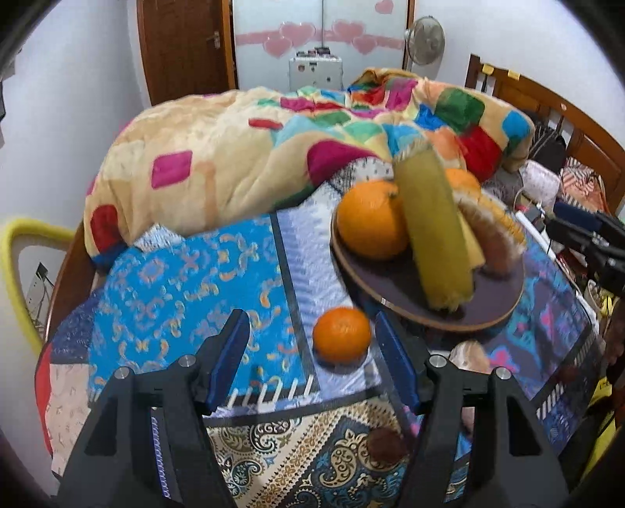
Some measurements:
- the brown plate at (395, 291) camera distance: 17.0 cm
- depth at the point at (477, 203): 16.3 cm
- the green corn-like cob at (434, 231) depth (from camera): 13.4 cm
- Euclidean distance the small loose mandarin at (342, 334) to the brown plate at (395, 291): 6.0 cm
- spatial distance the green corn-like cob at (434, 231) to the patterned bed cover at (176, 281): 21.0 cm
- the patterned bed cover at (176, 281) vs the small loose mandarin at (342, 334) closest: the small loose mandarin
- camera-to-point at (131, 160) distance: 40.4 cm
